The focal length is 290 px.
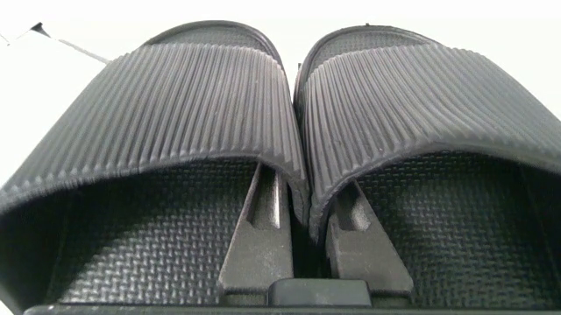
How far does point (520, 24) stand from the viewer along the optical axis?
1.121 ft

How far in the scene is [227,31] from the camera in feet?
0.453

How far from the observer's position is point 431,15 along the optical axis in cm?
36.1

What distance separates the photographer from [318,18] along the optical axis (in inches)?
14.83

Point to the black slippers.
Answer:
(289, 131)

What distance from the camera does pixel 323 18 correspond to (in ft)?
1.234

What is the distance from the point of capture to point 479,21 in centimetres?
34.9

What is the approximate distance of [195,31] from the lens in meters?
0.138

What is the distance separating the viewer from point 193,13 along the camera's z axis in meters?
0.416
